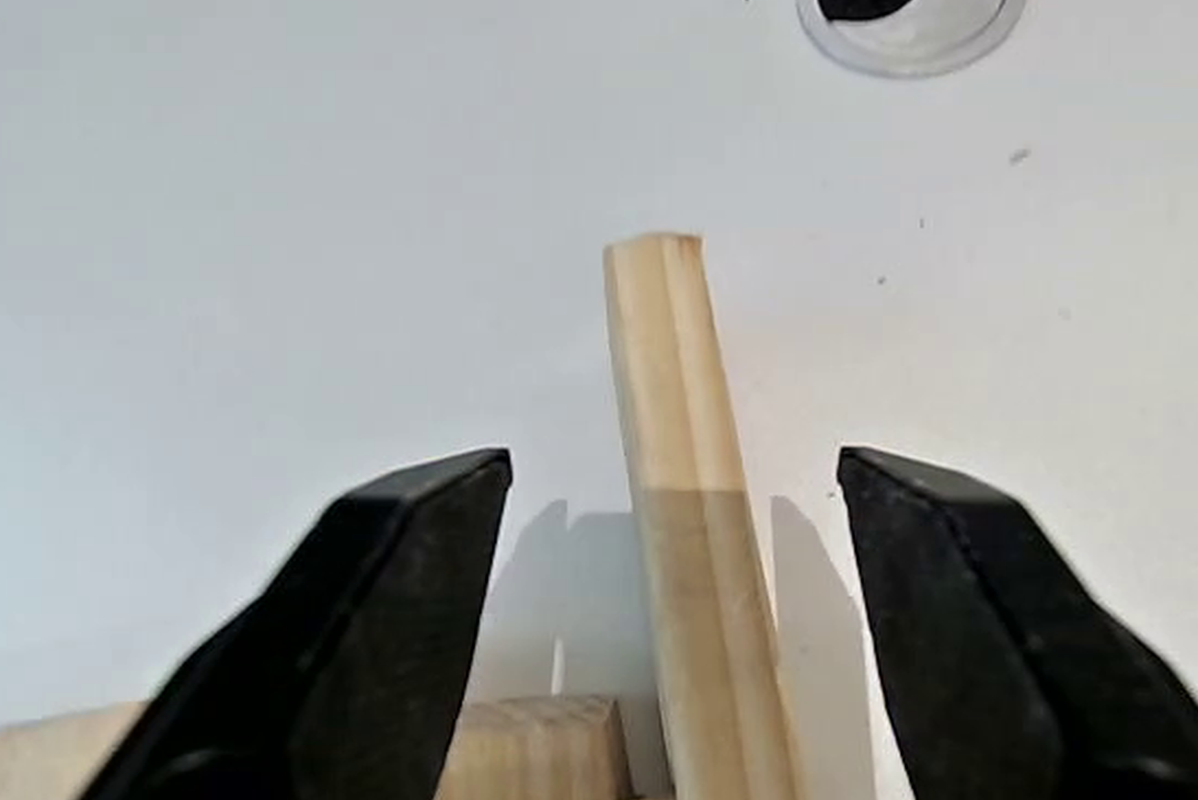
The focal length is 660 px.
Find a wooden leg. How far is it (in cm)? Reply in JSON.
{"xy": [688, 410], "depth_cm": 11.4}
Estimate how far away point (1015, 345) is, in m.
0.147
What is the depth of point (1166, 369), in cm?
14.1
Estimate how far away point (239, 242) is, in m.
0.184
